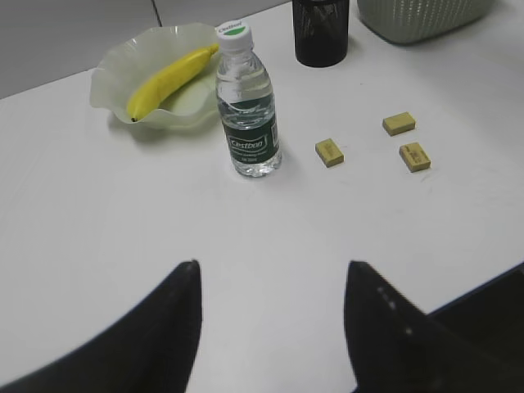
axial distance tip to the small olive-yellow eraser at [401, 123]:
0.374 metres.
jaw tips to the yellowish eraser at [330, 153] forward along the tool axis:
0.344 metres.
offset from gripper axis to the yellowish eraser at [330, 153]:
Right: 0.073 metres and down: 0.059 metres.
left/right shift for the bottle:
Left: 0.021 metres.
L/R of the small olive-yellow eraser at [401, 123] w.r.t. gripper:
Right.
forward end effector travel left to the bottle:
0.287 metres.
